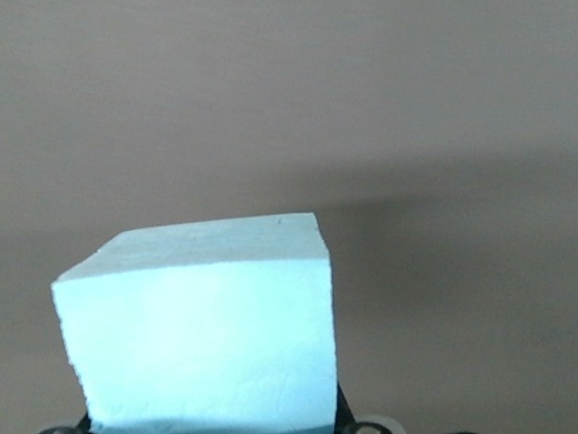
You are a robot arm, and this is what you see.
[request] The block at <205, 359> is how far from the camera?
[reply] 12 centimetres.
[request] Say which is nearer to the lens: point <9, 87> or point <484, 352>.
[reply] Point <9, 87>.
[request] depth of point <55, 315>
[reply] 37 centimetres.
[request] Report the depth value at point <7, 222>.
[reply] 35 centimetres.
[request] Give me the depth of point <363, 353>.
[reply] 37 centimetres.
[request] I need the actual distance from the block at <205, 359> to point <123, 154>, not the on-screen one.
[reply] 25 centimetres.
